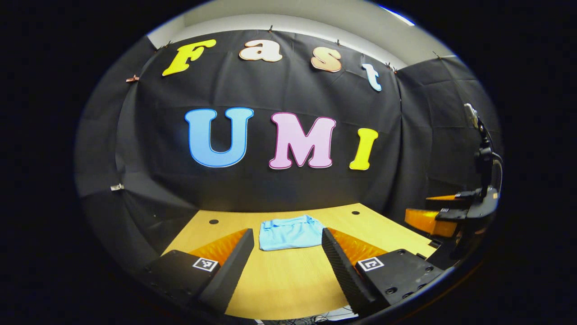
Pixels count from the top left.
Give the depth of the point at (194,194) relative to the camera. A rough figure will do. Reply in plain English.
The camera's distance to the point at (194,194) comes out to 0.65 m.
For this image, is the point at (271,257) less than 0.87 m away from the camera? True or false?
True
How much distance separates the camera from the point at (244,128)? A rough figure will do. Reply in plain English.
The depth of the point at (244,128) is 0.64 m.
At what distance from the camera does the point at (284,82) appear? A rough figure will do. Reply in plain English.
The camera sees the point at (284,82) at a depth of 0.65 m.
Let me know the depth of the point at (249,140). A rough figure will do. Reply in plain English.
In this image, the depth of the point at (249,140) is roughly 0.65 m.
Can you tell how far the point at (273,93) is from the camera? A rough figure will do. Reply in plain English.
The distance from the camera to the point at (273,93) is 0.65 m.
